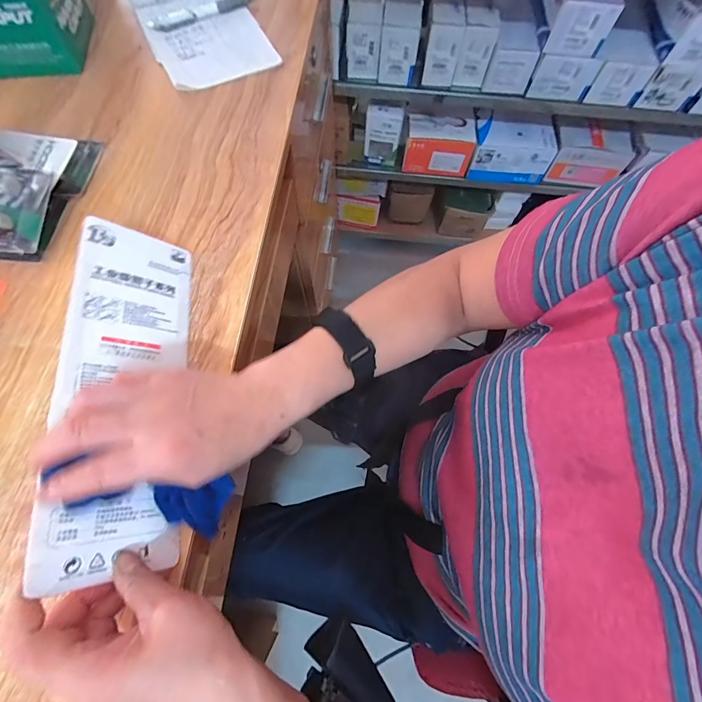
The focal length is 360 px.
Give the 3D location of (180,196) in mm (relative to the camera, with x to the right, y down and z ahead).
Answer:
(-175, -158, 373)

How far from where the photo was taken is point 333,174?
3.413ft

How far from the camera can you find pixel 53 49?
0.415 m

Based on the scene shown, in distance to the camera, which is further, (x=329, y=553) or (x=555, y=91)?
(x=555, y=91)

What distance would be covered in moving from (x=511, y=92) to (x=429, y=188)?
1.076 feet

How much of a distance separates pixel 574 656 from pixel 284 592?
404 mm

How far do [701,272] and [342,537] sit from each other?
0.450m

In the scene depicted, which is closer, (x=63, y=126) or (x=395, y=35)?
(x=63, y=126)

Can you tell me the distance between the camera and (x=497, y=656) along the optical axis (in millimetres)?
221

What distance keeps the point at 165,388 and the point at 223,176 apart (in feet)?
0.846

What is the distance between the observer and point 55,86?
1.441 feet

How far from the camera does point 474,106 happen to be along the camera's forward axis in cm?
83.1

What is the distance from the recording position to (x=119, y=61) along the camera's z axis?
1.486 ft

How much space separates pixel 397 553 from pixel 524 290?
0.362 m

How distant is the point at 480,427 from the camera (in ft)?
0.867

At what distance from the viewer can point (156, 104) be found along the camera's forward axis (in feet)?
1.394

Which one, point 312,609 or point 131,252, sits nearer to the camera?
point 131,252

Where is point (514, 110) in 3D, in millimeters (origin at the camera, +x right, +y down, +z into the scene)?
(378, -556, 841)

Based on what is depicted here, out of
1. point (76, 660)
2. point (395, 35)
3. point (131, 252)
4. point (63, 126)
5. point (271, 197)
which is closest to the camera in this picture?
point (76, 660)

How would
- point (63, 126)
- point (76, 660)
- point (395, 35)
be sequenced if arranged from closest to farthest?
point (76, 660), point (63, 126), point (395, 35)

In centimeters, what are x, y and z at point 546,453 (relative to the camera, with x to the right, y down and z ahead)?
(11.7, 6.1, 21.7)

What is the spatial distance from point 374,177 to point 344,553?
94.5cm

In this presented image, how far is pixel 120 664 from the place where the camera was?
0.181m
